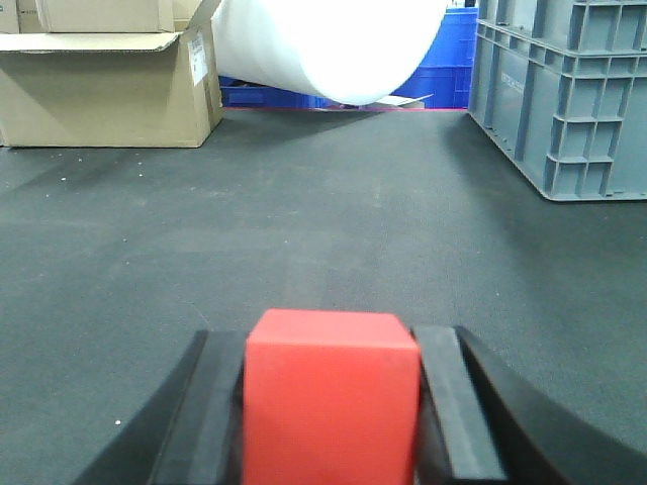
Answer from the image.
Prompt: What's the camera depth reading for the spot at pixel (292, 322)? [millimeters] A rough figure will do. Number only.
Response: 100

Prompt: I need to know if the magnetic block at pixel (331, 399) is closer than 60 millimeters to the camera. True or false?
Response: False

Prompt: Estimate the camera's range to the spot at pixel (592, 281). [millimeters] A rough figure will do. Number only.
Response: 604

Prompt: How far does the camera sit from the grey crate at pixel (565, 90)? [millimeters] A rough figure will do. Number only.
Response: 736

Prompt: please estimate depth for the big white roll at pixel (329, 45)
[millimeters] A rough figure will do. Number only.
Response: 1100

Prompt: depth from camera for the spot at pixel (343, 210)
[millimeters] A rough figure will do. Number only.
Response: 803

